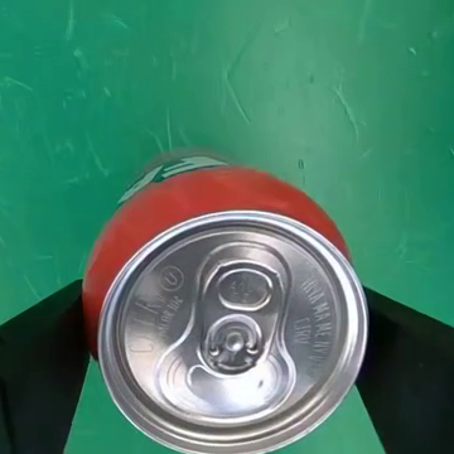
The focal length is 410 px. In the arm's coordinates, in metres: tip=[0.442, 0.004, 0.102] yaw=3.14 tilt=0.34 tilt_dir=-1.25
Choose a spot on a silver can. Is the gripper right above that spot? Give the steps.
Silver can: pixel (233, 327)
Going straight down, the gripper lands at: (218, 296)
Gap right in the picture ≈ 0.004 m
Gap up in the picture ≈ 0.002 m
Picture right, in the arm's axes = (cos(yaw), sin(yaw)) = (cos(3.14), sin(3.14)) = (-1.000, 0.002)
Picture up, in the arm's axes = (-sin(yaw), cos(yaw)) = (-0.002, -1.000)
Move = gap right × picture right + gap up × picture up = 0.004 × (-1.000, 0.002) + 0.002 × (-0.002, -1.000) = (-0.004, -0.002) m
Goal = tip + move = (0.442, 0.004) + (-0.004, -0.002) = (0.438, 0.002) m
Length of the move = √((-0.004)² + (-0.002)²) = 0.004 m
Lined up (within 0.02 m)? 0.004 < 0.02, so yes
